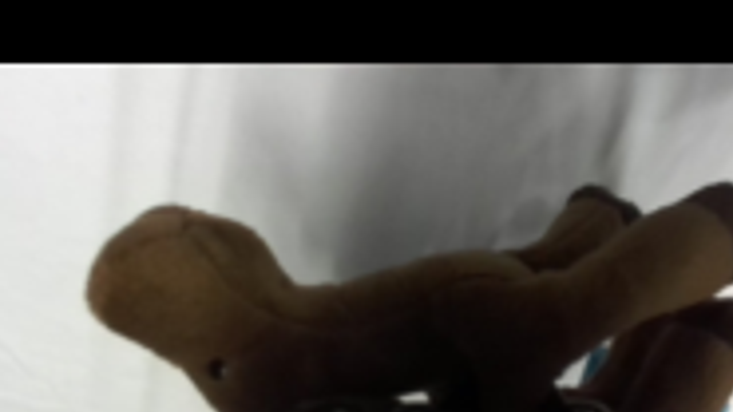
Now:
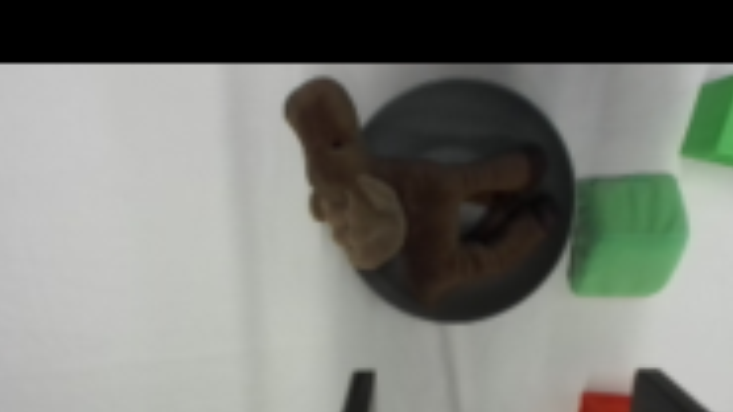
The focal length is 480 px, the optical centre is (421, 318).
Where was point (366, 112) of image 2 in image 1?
out of view
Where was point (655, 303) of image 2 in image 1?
out of view
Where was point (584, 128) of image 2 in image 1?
out of view
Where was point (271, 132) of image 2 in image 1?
out of view
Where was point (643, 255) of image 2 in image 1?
out of view
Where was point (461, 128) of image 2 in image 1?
out of view
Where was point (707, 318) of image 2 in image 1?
out of view
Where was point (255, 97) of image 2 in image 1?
out of view
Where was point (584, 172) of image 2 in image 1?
out of view
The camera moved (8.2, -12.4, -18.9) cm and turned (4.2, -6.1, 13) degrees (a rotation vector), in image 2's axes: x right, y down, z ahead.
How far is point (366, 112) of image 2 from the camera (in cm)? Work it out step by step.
Match in image 1: out of view, so can't triangulate
Estimated depth ~ 38.9 cm
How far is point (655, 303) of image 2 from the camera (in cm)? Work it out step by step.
Match in image 1: out of view, so can't triangulate
Estimated depth ~ 43.4 cm
